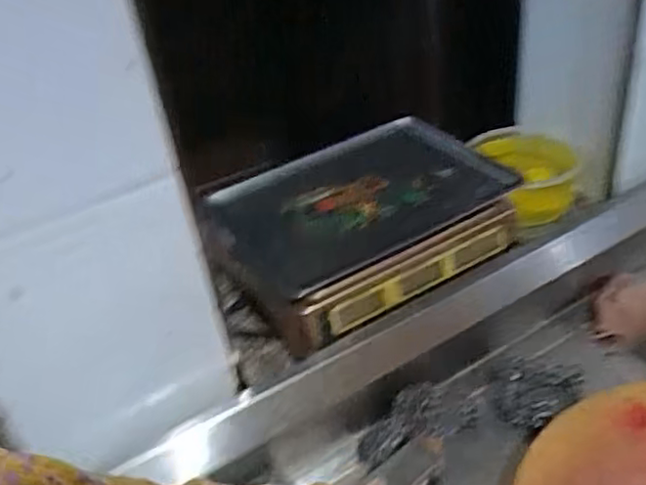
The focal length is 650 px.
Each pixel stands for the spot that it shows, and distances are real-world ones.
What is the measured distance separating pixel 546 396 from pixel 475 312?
0.12 metres

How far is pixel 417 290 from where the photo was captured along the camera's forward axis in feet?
2.51

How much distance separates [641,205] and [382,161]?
353mm

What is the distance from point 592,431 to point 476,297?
0.19 metres

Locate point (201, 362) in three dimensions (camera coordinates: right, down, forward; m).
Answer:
(-0.117, 0.116, 0.634)

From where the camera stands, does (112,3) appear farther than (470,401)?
No

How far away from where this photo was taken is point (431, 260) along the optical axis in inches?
30.26

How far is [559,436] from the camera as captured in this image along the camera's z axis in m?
0.68

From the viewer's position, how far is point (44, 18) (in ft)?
1.42

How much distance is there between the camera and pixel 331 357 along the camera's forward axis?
0.69 meters

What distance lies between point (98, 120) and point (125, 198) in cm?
6.4

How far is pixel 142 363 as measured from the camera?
58.2 cm

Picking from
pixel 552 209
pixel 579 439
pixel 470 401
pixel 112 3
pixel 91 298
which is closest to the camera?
pixel 112 3

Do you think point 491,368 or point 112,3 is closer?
point 112,3

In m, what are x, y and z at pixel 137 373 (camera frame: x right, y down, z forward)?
(-0.165, 0.116, 0.583)

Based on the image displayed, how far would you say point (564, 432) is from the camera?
685mm

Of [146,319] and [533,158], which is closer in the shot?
[146,319]

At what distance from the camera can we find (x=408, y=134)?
91.5 cm

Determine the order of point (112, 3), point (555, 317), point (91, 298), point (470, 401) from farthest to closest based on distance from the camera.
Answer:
point (555, 317) → point (470, 401) → point (91, 298) → point (112, 3)

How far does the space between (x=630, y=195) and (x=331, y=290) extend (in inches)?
17.95

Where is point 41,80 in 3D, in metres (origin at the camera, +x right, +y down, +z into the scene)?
(-0.198, -0.114, 0.460)

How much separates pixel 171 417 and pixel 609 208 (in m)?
0.61

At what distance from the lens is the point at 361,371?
0.70 meters
